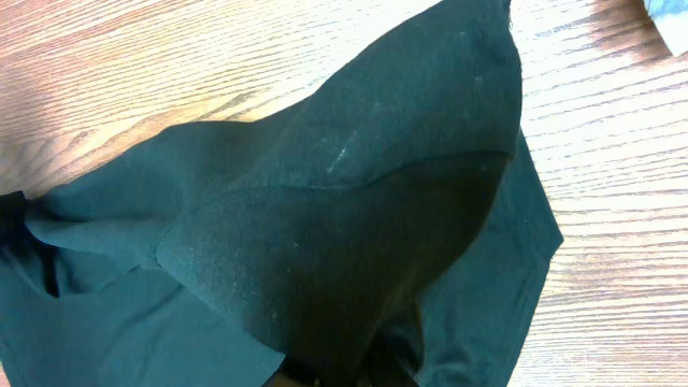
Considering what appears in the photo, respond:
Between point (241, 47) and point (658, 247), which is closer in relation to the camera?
point (658, 247)

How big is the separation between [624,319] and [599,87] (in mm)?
166

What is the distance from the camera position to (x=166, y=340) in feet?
1.16

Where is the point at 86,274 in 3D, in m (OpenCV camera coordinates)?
(-0.269, 0.087, 0.365)

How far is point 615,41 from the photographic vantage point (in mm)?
225

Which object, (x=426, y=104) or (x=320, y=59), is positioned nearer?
(x=426, y=104)

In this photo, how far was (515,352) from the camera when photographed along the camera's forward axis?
0.876 ft

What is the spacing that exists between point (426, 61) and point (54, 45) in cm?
35.7

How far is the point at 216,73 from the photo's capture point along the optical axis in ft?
0.98

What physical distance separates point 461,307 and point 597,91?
17.9cm

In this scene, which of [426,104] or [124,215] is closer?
[426,104]

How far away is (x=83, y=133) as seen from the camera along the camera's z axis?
1.127 ft

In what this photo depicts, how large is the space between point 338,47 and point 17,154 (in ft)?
1.20

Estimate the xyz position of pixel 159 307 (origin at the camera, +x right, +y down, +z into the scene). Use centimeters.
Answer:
(-18.3, 11.7, 34.9)

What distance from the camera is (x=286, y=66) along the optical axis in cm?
28.2

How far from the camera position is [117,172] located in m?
0.33

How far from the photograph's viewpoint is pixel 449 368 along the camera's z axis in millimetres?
275

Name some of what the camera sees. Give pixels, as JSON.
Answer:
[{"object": "black cloth", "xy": [321, 215]}]
